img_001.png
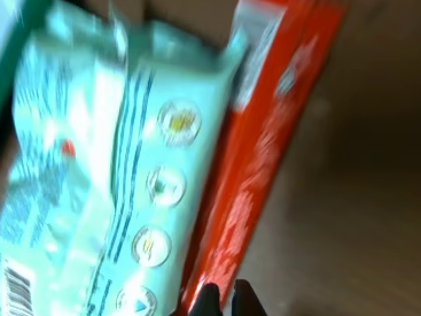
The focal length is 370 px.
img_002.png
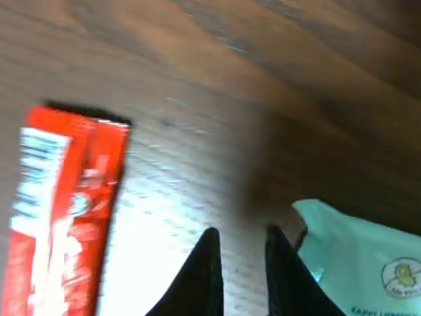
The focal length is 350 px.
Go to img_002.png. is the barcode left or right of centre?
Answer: left
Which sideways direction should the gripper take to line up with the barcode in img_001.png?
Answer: left
